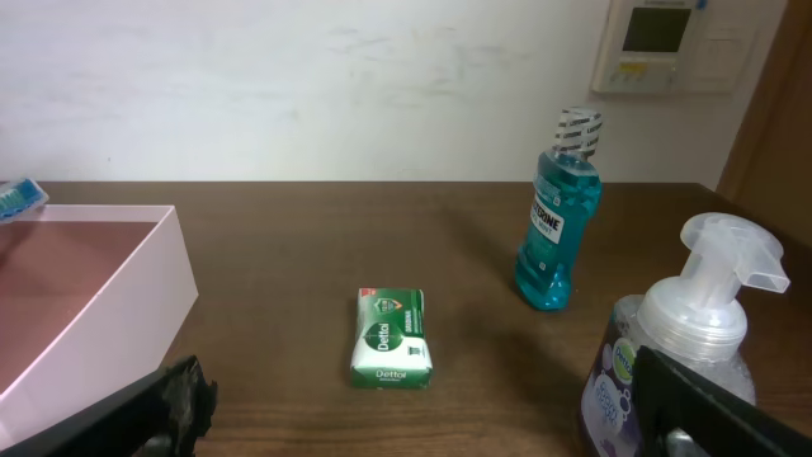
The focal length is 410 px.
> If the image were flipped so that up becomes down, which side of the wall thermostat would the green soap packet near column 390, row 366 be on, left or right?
left
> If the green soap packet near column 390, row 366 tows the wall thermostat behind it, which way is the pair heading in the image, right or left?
left
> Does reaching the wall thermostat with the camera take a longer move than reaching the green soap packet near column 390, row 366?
yes
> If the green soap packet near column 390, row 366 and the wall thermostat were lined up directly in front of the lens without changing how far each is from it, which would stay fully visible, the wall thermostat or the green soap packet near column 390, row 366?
the green soap packet
